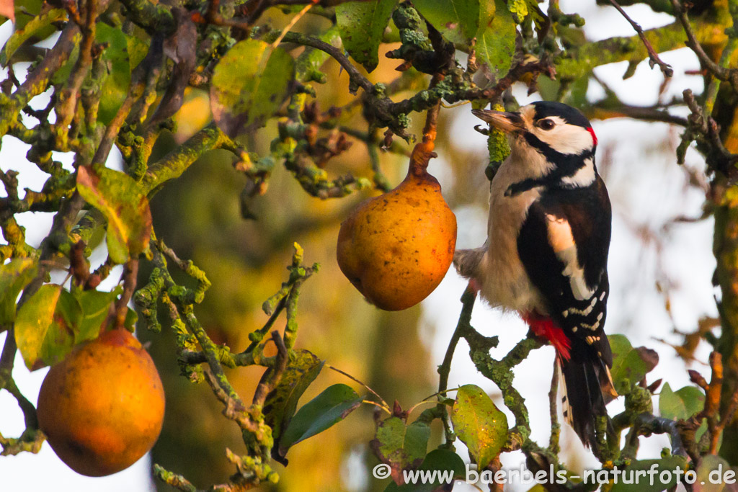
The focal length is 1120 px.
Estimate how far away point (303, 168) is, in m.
0.41
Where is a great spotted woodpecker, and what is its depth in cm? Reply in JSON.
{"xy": [551, 248], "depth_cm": 66.1}
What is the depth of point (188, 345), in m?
0.47
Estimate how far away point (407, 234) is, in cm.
48.9
